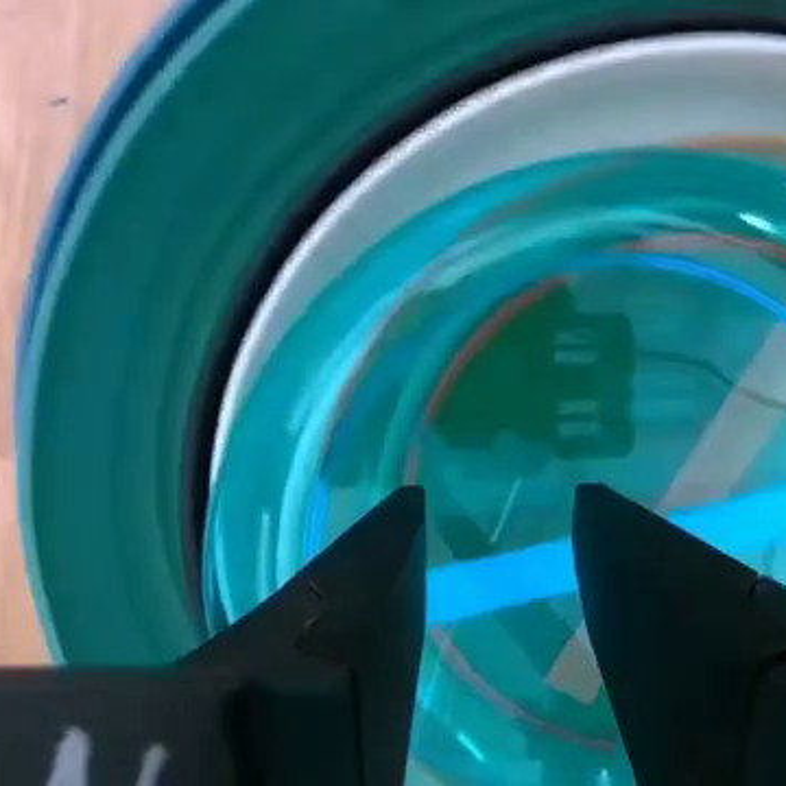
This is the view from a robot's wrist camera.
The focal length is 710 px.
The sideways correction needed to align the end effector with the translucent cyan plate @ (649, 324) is 3.5 cm to the right.
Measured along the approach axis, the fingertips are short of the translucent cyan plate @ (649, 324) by 4.7 cm.
